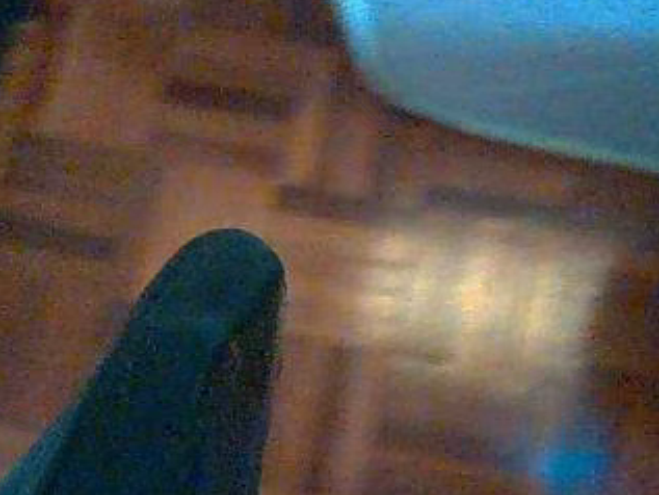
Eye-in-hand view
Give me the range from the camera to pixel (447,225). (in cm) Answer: Pixel (447,225) sits about 68.6 centimetres away.
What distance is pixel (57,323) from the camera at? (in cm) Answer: It's about 73.0 centimetres away.
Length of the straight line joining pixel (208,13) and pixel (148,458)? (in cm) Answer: approx 73.3 centimetres
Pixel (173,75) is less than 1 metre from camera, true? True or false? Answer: True.
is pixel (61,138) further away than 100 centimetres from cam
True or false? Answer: False.
